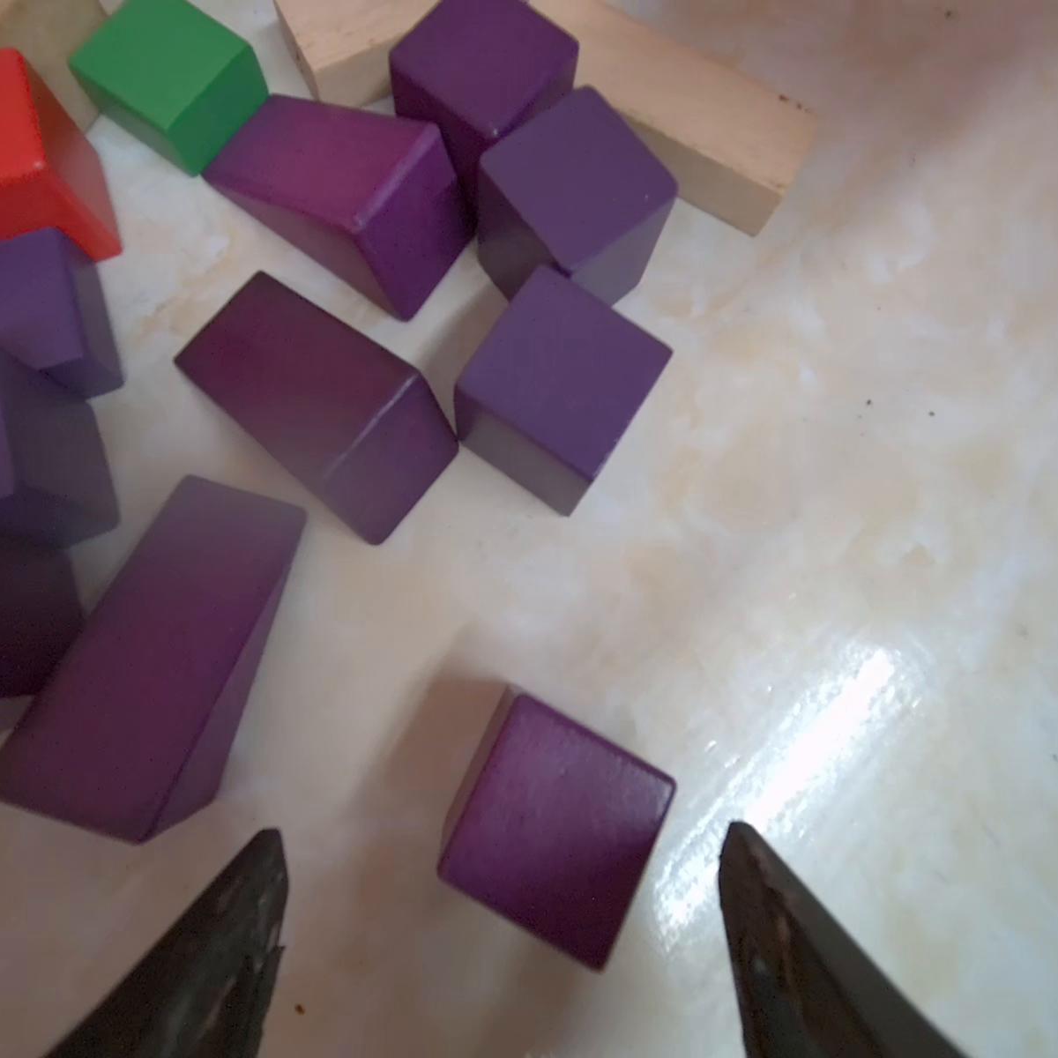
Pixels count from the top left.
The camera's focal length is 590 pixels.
In reality, the lone brick is 3.1 centimetres wide.
The range from the camera to the lone brick is 9.2 centimetres.
In camera coordinates, the bench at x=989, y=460 has a depth of 13.9 centimetres.
